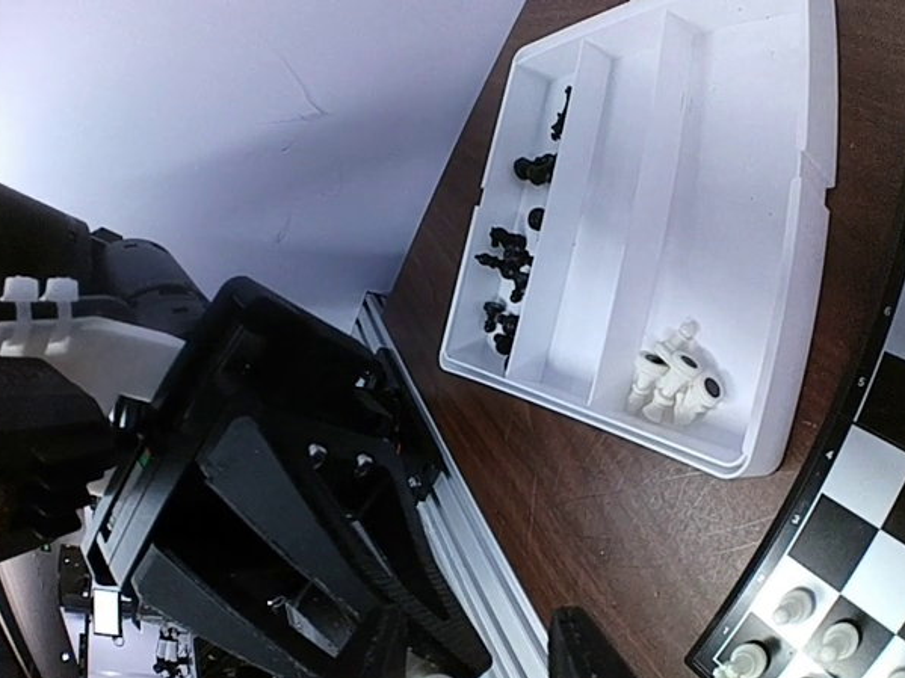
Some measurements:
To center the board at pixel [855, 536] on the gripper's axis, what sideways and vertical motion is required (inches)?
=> The in-plane displacement from the gripper axis to the board at pixel [855, 536] amounts to 6.1 in to the right and 1.7 in down.
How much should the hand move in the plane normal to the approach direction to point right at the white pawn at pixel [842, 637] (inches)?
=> It's 5.8 in to the right and 2.9 in down.
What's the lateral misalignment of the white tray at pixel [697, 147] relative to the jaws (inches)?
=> 5.3 in to the right, more or less.
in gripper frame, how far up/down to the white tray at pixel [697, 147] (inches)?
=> You'd move 3.7 in up.
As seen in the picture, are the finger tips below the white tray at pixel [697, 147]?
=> Yes.
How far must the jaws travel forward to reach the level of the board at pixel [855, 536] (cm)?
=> 5.3 cm.
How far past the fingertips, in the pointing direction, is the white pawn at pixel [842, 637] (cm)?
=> 2.7 cm forward.
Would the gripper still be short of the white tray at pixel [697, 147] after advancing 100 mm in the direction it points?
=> yes
